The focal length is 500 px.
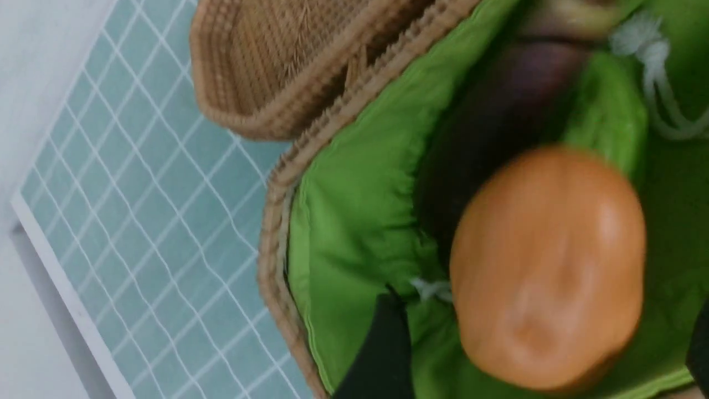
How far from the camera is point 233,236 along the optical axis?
0.407m

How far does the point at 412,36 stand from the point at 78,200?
464 millimetres

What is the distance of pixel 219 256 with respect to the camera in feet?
1.373

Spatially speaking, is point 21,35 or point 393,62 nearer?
point 393,62

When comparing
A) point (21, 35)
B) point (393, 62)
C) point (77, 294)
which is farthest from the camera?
point (77, 294)

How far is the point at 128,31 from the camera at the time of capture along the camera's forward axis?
0.468m

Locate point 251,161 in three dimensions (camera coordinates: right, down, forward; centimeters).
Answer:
(-8.3, -3.4, 39.0)

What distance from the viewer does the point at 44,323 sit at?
559mm

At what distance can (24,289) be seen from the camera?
566 millimetres

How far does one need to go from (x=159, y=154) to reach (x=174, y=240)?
7.9cm

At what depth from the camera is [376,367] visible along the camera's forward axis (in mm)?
86

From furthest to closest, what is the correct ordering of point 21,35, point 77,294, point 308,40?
point 77,294, point 21,35, point 308,40

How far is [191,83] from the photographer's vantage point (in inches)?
16.57

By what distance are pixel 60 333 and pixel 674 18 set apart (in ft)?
2.043

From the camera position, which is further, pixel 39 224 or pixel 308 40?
pixel 39 224

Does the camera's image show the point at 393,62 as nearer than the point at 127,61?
Yes

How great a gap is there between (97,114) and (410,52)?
412mm

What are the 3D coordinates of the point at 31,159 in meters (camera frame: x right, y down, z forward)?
(-0.361, -0.051, 0.555)

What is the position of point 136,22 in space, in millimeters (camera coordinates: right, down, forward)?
(-204, -168, 463)

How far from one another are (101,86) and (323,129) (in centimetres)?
37.1

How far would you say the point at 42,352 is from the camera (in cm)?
54.1

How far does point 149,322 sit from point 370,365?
450mm

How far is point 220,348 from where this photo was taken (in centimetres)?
42.7
